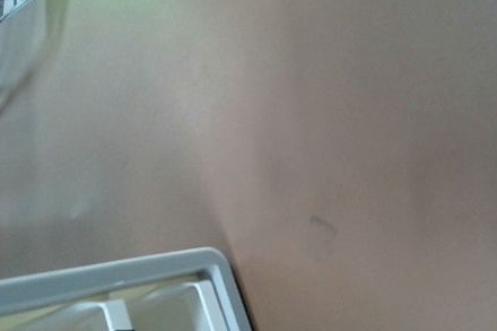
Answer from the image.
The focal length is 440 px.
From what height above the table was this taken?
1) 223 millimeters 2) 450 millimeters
1) 223 millimeters
